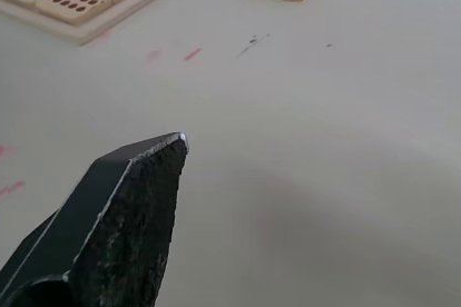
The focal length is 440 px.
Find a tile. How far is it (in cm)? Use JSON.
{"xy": [74, 6], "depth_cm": 24.2}
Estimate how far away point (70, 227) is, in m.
0.060
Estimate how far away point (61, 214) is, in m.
0.063
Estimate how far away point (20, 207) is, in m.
0.147
